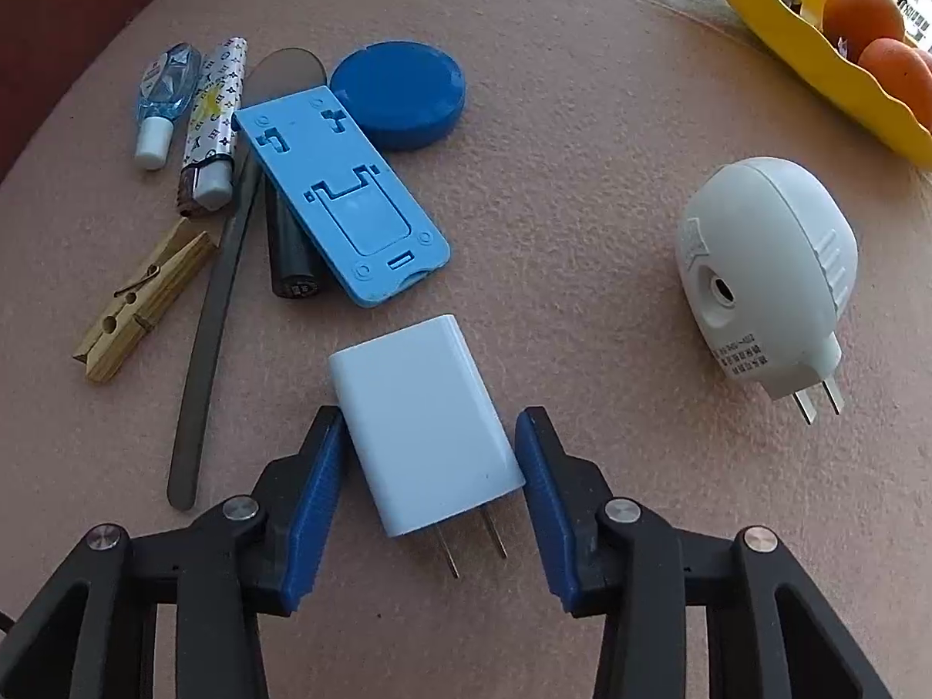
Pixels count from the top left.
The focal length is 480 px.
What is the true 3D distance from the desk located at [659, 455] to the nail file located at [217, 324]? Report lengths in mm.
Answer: About 139 millimeters
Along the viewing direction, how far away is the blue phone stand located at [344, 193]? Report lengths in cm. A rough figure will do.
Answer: About 14 centimeters
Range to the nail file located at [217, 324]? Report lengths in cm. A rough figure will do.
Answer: About 13 centimeters
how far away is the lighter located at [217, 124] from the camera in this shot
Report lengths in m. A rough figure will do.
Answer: About 0.15 meters
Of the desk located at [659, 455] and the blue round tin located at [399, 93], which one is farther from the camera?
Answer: The blue round tin
